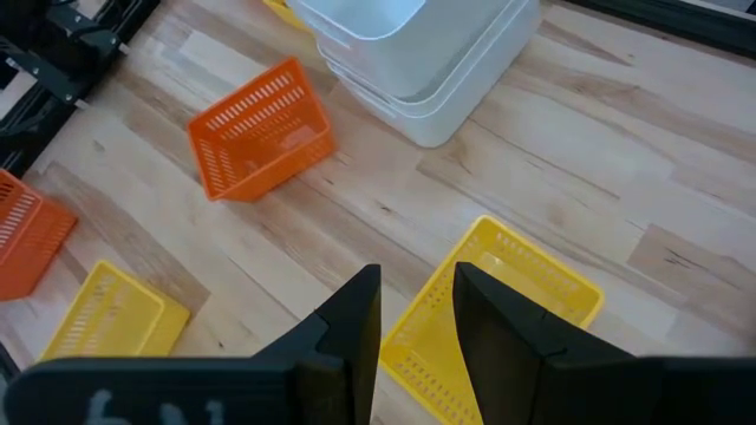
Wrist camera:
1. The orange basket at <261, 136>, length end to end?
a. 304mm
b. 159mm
b. 159mm
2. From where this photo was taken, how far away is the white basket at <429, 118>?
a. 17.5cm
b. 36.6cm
b. 36.6cm
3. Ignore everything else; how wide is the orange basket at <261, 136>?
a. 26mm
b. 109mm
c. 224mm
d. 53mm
b. 109mm
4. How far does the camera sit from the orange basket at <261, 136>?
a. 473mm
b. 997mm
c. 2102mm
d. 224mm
a. 473mm
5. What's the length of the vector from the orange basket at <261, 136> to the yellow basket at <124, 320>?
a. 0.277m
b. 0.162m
a. 0.277m
